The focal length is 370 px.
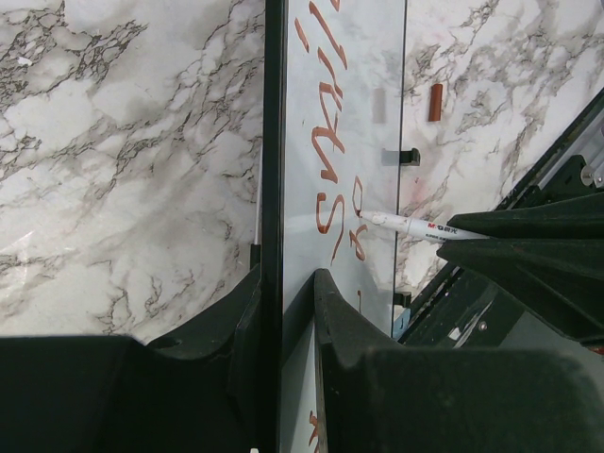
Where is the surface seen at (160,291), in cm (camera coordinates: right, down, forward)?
(-12.3, 5.2, 31.6)

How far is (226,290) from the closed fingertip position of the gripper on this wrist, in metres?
0.20

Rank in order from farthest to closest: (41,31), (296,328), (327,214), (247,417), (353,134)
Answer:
(41,31)
(353,134)
(327,214)
(296,328)
(247,417)

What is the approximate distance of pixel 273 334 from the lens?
0.11 m

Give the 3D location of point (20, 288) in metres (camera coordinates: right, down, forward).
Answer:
(-0.215, 0.043, 0.277)

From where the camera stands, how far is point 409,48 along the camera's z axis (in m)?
0.40

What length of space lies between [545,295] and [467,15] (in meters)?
0.38

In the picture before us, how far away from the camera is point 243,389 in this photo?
3.72 inches

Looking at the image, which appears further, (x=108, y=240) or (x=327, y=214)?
(x=108, y=240)

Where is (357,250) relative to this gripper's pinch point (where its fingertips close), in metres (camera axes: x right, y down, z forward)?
(0.036, -0.008, 0.062)

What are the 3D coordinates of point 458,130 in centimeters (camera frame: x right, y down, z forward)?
(18.2, -11.9, 43.6)

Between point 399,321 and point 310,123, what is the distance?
348mm

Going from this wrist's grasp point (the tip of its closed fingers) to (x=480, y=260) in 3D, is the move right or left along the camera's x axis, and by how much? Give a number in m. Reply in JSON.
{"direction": "right", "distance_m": 0.097}

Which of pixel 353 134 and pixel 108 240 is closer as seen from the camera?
pixel 353 134

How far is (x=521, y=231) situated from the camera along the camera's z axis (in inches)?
6.87

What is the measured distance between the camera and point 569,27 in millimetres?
500

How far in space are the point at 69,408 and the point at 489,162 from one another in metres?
0.51

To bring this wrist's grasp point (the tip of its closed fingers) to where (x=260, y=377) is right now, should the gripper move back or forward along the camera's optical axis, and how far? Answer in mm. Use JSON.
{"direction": "back", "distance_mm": 38}

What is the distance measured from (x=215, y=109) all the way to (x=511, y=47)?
1.271 feet

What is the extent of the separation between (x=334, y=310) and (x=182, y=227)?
0.25 metres

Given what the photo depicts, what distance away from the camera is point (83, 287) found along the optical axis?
293mm

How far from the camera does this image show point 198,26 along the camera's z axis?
12.21 inches

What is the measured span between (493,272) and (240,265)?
217mm

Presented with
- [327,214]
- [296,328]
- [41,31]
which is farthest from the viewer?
[41,31]

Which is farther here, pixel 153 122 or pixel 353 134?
pixel 153 122

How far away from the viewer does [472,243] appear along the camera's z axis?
18.5 centimetres

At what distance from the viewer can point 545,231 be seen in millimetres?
168
